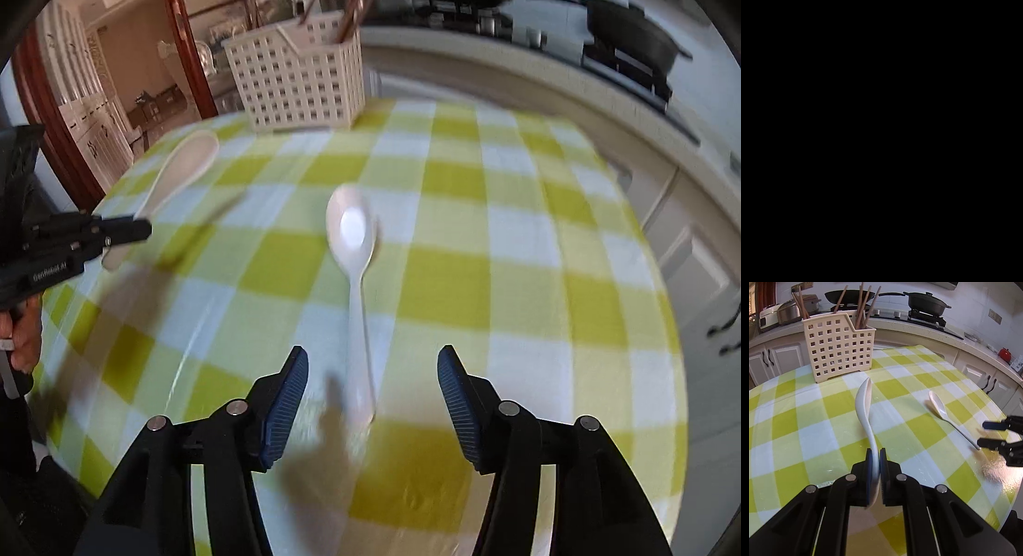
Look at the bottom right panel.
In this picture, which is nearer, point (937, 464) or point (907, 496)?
point (907, 496)

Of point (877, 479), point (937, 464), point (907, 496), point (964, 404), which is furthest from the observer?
point (964, 404)

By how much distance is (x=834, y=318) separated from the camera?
165mm

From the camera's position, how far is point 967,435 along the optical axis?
8.57 inches

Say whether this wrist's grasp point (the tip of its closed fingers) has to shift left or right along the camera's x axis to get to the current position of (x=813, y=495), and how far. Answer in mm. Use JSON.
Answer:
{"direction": "left", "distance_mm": 30}

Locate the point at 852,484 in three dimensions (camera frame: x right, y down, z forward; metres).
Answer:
(-0.020, 0.040, 0.070)

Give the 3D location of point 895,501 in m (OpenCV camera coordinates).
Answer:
(0.006, 0.049, 0.066)

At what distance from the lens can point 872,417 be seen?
0.694 feet

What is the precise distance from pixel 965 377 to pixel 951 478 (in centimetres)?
36.5

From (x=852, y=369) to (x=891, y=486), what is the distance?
10.56 inches

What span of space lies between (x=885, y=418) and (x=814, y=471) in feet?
0.444

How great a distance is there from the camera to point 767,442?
148 millimetres

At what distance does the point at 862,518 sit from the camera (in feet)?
0.383

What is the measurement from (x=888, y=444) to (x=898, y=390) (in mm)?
130

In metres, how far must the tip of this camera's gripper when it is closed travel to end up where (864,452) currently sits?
0.047

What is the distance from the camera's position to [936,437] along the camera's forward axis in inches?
8.02

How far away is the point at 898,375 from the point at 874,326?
0.995ft

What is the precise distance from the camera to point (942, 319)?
0.526 meters

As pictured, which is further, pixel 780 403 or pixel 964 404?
pixel 964 404

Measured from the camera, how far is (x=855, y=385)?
0.849ft

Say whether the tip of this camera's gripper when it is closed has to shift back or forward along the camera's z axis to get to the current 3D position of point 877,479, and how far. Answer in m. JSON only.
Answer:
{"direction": "back", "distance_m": 0.029}

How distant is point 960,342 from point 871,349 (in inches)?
17.37

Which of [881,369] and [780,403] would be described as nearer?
[780,403]

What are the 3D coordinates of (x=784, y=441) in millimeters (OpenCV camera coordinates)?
(-159, 35, 158)

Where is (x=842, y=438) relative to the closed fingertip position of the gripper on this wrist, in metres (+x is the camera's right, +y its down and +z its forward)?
(-0.052, -0.008, 0.050)

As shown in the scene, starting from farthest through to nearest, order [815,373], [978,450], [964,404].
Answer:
[964,404] > [815,373] > [978,450]

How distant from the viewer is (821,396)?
0.229m
